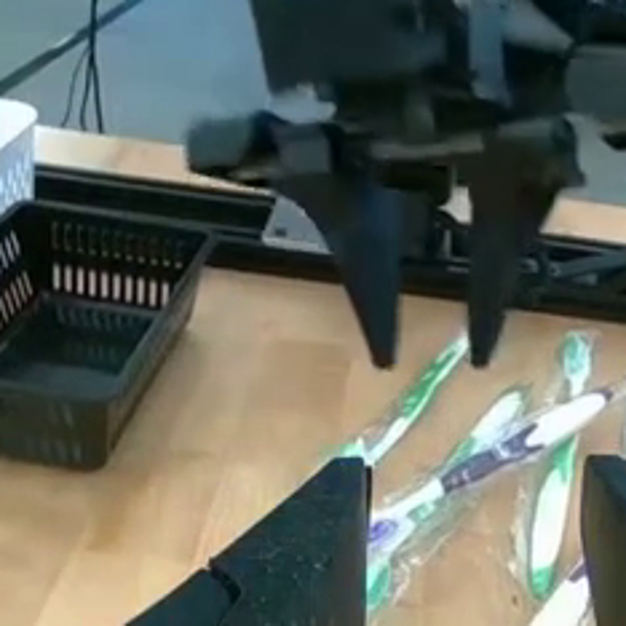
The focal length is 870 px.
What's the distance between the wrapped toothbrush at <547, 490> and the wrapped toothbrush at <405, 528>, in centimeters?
~7.1 centimetres
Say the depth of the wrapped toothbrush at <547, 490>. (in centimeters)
~39.2 centimetres
